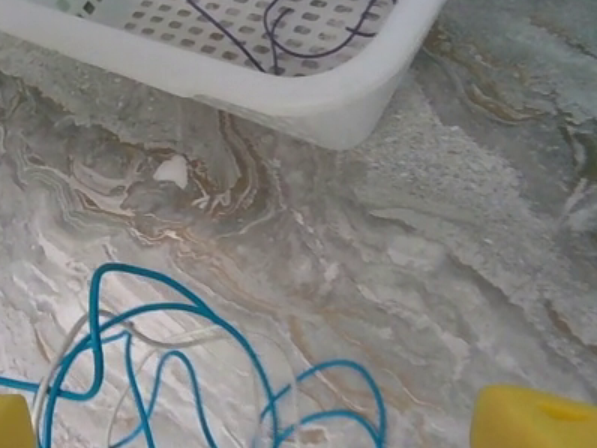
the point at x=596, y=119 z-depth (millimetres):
267
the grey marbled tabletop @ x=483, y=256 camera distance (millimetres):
255
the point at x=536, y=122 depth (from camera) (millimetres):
273
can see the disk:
No.
